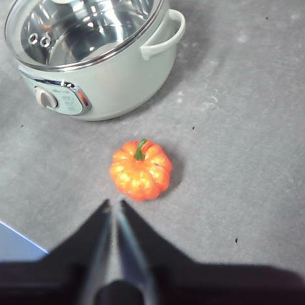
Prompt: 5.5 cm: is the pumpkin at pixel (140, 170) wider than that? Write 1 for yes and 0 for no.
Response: 1

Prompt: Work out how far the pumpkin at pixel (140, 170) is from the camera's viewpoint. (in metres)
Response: It's roughly 0.365 m from the lens.

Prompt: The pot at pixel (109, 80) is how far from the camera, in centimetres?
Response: The camera is 38.1 cm from the pot at pixel (109, 80).

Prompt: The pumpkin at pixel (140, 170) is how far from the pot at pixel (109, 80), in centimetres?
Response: 12.6 cm or so.

